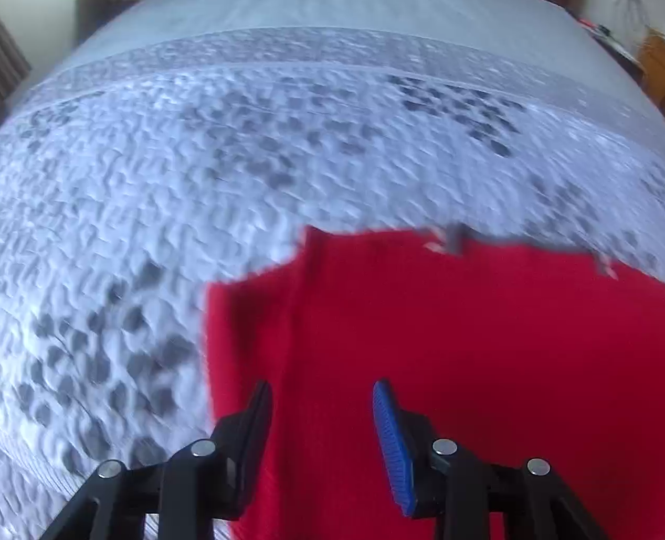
Q1. Where in the image can you see the quilted bedspread?
A1. column 229, row 168

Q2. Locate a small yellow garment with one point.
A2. No small yellow garment in this image

Q3. red knit garment visible? Yes or no?
A3. Yes

Q4. What depth does the camera see the spot at column 443, row 235 at (m)?
A4. ~0.230 m

